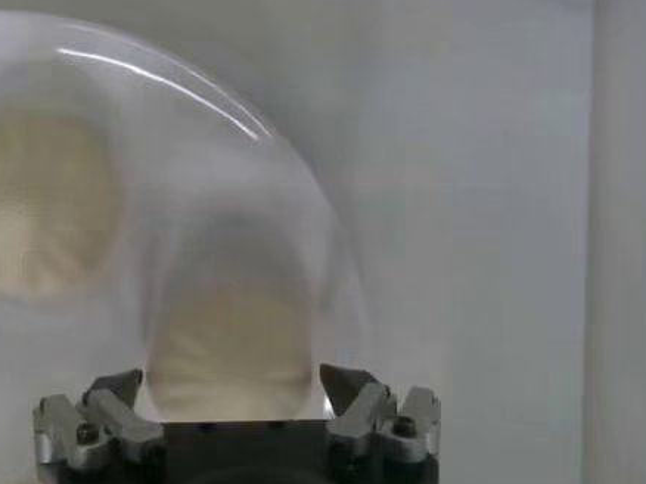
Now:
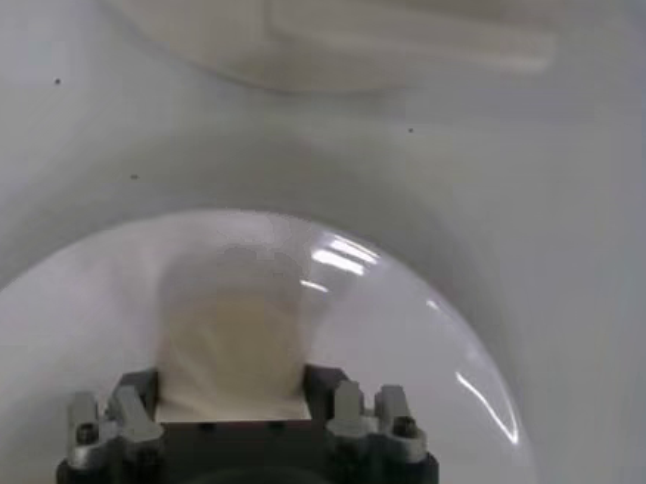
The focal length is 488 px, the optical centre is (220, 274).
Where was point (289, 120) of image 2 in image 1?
out of view
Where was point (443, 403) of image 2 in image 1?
[270, 227]
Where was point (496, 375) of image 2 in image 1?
[318, 194]
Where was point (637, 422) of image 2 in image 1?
[468, 250]
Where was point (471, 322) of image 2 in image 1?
[303, 154]
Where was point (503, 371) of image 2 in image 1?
[338, 203]
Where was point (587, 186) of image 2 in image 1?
[416, 18]
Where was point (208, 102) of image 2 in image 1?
out of view
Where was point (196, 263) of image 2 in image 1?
out of view
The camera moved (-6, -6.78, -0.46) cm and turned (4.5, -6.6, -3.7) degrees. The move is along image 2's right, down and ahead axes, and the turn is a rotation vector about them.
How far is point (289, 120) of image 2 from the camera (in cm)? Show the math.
Match in image 1: out of view, so can't triangulate
Depth by eye ≈ 25.9 cm
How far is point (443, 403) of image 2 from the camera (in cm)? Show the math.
Match in image 1: (270, 227)
Lens distortion: small
Without the rotation = (270, 227) rotated by (-4.5, 6.6, 3.7) degrees = (329, 270)
Shift in y = 270 - 403 = -133 px
Pixels from centre = 270 - 274 = -4 px
Depth = (focal length * move down - pixels from centre * move ahead) / shift = (488 * (-6.78) - (-4) * (-0.46)) / (-133) = (-3308.64 - 1.84) / (-133) = -3310.48 / (-133) = 24.9 cm
